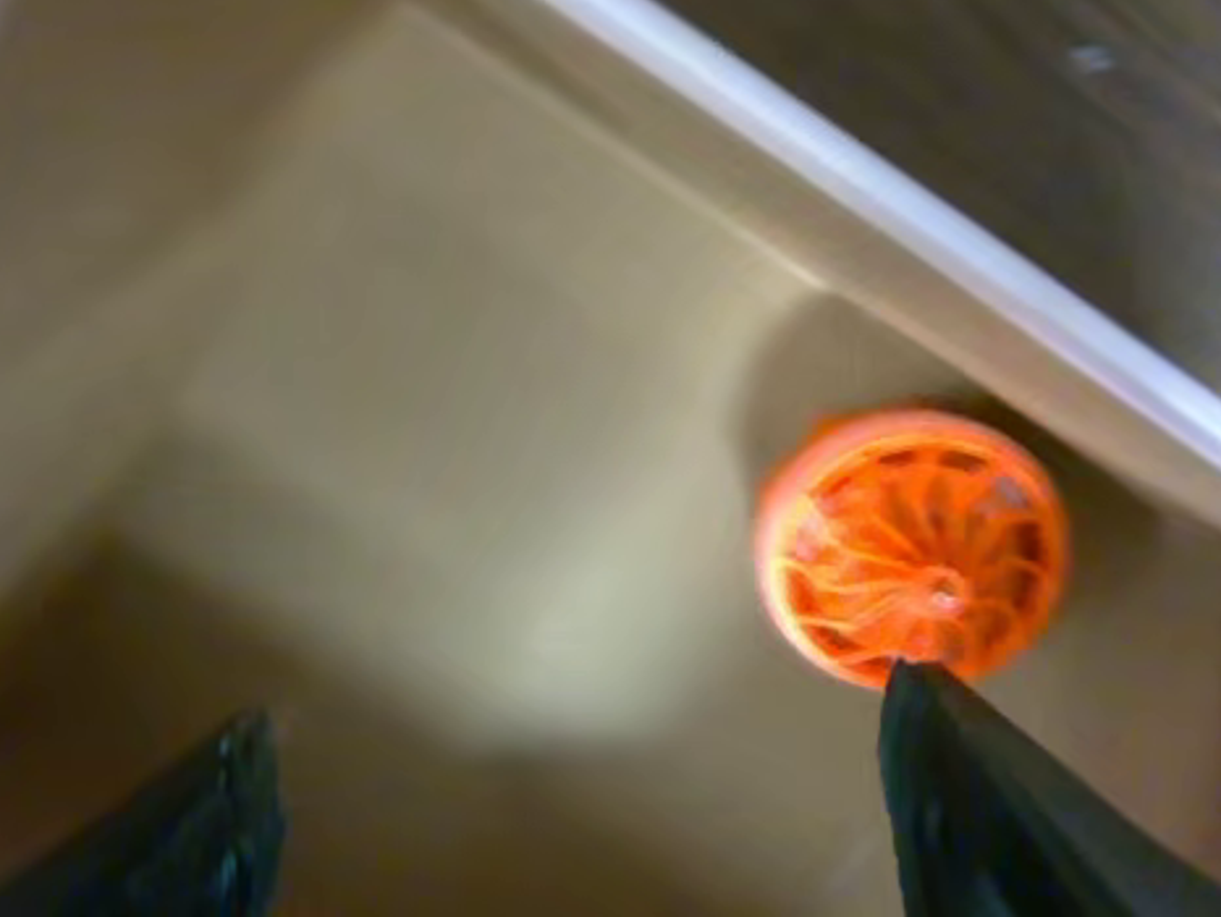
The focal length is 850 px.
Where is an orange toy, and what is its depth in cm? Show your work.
Pixel: (907, 527)
Edge pixels: (759, 563), (1064, 529)
Size in the image = sqrt((1064 - 759)^2 + (563 - 529)^2) = 307 px
Physical size ≈ 5.3 cm
Distance from the camera = focal length * physical size / size in the image = 850 * 5.3 / 307 = 14.7 cm
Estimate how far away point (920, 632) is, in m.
0.147
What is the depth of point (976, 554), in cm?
14.5
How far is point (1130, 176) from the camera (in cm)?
15.2
